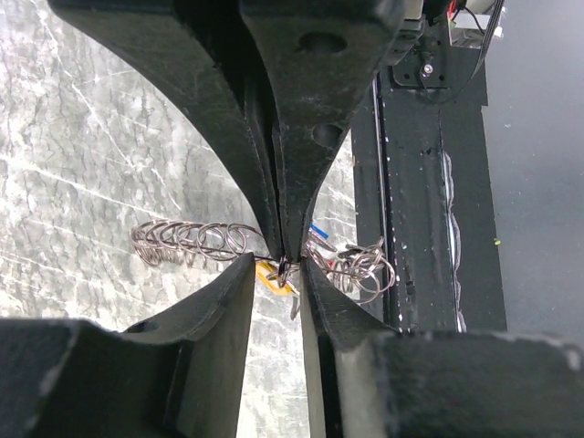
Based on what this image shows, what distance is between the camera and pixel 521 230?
0.38 m

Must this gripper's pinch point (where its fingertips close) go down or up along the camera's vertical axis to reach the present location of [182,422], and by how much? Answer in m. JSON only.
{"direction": "down", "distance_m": 0.019}

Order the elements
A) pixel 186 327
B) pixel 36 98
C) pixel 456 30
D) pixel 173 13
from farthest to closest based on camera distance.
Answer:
pixel 456 30
pixel 36 98
pixel 186 327
pixel 173 13

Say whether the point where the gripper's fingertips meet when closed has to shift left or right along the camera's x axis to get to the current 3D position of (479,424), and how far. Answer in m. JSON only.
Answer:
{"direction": "right", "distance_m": 0.021}

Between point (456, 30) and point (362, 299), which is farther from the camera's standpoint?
point (456, 30)

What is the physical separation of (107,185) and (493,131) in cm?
39.9

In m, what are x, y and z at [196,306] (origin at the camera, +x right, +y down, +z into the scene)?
(-0.024, 0.021, 0.090)

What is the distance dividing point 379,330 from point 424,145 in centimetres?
33.8

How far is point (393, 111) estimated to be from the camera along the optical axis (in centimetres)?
37.3

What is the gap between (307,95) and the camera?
69 millimetres

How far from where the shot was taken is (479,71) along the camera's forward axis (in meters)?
0.39

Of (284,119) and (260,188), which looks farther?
(260,188)

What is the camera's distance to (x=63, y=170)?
1.038ft

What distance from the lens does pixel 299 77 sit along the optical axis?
63mm

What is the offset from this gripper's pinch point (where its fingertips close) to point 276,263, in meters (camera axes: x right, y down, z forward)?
(0.000, 0.000, 0.003)

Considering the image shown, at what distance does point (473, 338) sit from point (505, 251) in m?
0.40

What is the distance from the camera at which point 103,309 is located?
30.9 cm

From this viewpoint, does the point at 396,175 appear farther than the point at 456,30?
No

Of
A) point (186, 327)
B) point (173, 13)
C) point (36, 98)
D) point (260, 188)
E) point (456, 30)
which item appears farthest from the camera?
point (456, 30)

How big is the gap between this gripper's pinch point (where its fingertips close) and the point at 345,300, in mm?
57

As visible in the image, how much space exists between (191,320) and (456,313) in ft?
1.13

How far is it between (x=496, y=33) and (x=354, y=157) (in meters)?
0.23

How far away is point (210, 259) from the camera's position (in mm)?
329

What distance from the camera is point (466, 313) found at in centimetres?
36.0

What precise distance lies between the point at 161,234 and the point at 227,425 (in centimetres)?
25.3

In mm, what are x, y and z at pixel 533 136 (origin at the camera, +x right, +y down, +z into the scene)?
(271, -95, 395)

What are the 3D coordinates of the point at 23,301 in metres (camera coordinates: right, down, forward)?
(-0.227, 0.068, 0.300)
